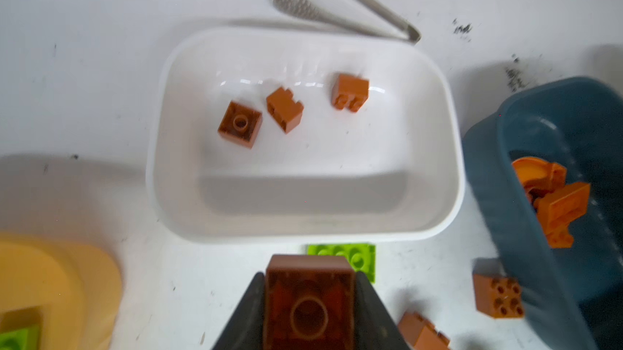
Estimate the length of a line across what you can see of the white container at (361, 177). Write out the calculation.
Real size ~ 24.4 cm
Edge pixels: (153, 133), (460, 137)
Size in the image = sqrt((460 - 153)**2 + (137 - 133)**2) = 307 px
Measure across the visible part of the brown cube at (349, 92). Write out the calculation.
Real size ~ 3.6 cm
Edge pixels: (332, 88), (367, 98)
Size in the image = sqrt((367 - 332)**2 + (98 - 88)**2) = 36 px
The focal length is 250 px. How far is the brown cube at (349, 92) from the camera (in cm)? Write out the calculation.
Depth = focal length * real size / size in the image = 250 * 3.6 / 36 = 25.0 cm
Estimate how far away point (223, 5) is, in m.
0.290
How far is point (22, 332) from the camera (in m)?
0.175
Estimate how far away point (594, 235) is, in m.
0.272
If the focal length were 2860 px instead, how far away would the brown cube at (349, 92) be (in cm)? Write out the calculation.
Depth = focal length * real size / size in the image = 2860 * 3.6 / 36 = 286.0 cm
